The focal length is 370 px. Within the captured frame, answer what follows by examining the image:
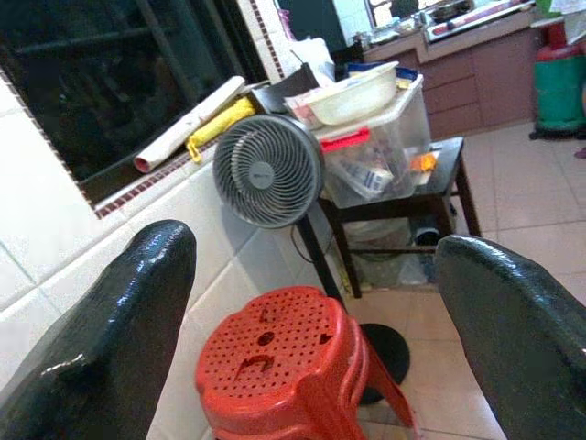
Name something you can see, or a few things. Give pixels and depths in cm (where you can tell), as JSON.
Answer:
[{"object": "fan", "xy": [267, 170], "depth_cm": 78.4}, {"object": "dark window", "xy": [111, 82]}]

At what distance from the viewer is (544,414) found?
65mm

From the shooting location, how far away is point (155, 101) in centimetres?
90.5

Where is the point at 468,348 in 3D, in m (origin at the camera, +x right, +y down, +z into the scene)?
(0.042, 0.032, 0.091)

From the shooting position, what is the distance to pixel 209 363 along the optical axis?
0.674 m

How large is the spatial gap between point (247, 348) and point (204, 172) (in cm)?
43.5

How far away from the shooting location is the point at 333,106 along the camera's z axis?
3.179 ft

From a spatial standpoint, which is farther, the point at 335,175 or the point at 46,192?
the point at 335,175

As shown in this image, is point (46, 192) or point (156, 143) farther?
point (156, 143)

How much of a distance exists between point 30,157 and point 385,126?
0.731 meters

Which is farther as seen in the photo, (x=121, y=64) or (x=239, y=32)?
(x=239, y=32)

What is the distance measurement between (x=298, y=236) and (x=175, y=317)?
1.098m

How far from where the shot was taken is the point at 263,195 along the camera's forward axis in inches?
31.92

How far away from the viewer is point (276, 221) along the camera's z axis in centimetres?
81.3

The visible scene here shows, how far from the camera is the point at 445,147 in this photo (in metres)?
1.213

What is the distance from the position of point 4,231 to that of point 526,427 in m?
0.680

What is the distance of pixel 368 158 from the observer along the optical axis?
1.008 metres

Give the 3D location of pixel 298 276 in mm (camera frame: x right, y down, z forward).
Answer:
(3, 177, 1151)
